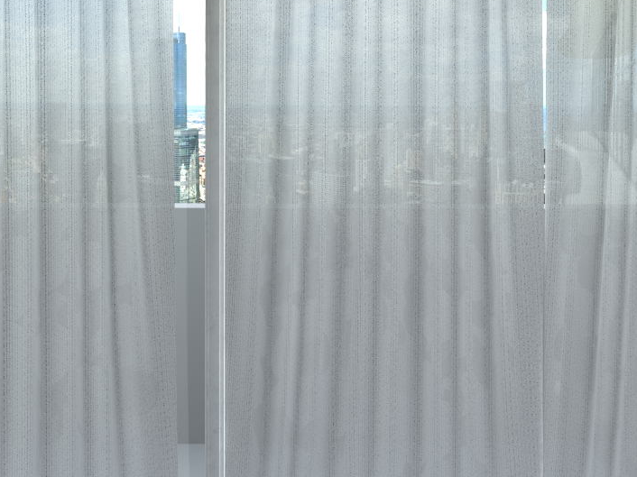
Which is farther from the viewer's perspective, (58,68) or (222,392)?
(222,392)

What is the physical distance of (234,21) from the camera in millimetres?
2703

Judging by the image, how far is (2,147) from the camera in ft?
9.27

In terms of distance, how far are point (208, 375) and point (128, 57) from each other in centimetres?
118

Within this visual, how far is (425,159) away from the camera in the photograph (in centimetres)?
273

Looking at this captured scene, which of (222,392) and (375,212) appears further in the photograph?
(222,392)

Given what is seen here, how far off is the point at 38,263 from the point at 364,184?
117cm

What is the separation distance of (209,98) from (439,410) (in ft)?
4.54

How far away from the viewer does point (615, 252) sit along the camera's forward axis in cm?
278

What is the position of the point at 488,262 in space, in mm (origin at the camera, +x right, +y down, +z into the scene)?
(585, 83, 2738)

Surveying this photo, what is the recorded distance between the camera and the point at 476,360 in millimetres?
2832

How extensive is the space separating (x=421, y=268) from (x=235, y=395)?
79cm

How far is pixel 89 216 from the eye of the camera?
9.31 ft

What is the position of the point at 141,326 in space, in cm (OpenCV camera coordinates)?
(-63, 31, 291)

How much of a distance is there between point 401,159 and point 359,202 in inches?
8.4

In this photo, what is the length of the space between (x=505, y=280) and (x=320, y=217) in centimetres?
69

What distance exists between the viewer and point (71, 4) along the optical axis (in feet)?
9.18

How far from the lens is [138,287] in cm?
290

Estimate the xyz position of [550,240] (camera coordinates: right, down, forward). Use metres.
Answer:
(0.81, 0.01, 2.76)

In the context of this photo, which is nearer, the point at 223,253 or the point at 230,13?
the point at 230,13

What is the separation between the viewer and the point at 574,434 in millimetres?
2845
